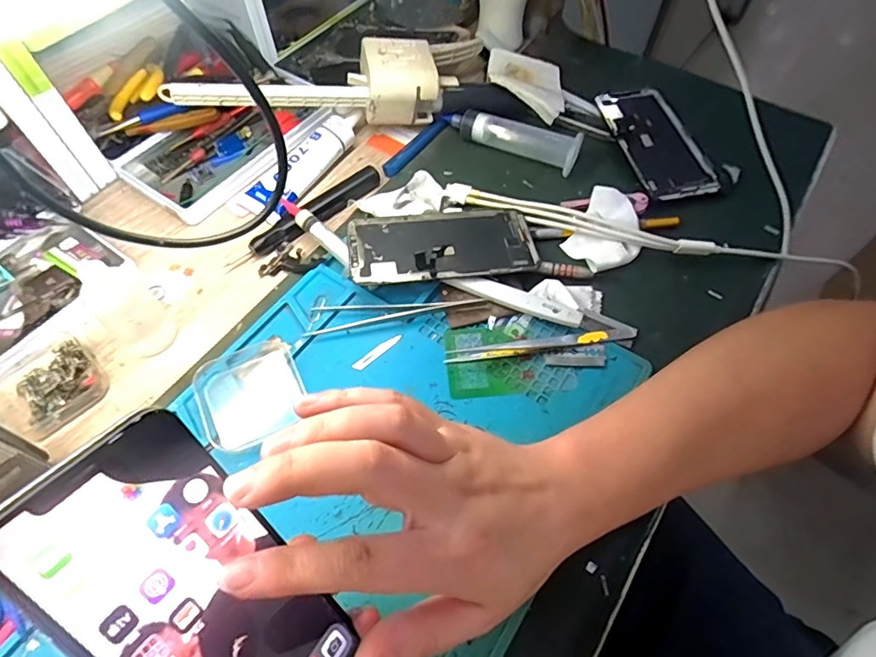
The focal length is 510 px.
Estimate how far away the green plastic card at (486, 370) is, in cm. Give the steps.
Edges: (446, 368), (528, 360)
Actual span across the view ~ 5.7 cm
Span in pixels = sqrt((528 - 446)**2 + (368 - 360)**2) = 82 px
Depth = focal length * actual span / span in pixels = 510 * 5.7 / 82 = 35.5 cm
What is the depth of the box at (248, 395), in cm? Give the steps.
Edges: (200, 416), (301, 378)
Actual span across the view ~ 6.9 cm
Span in pixels = sqrt((301 - 200)**2 + (416 - 378)**2) = 108 px
Depth = focal length * actual span / span in pixels = 510 * 6.9 / 108 = 32.6 cm
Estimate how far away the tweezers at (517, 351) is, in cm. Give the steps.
Edges: (446, 358), (609, 337)
Actual span across the view ~ 11.4 cm
Span in pixels = sqrt((609 - 446)**2 + (358 - 337)**2) = 164 px
Depth = focal length * actual span / span in pixels = 510 * 11.4 / 164 = 35.5 cm
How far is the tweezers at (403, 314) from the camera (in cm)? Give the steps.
Edges: (305, 332), (484, 300)
Actual span across the view ~ 13.2 cm
Span in pixels = sqrt((484 - 305)**2 + (332 - 300)**2) = 182 px
Depth = focal length * actual span / span in pixels = 510 * 13.2 / 182 = 37.0 cm
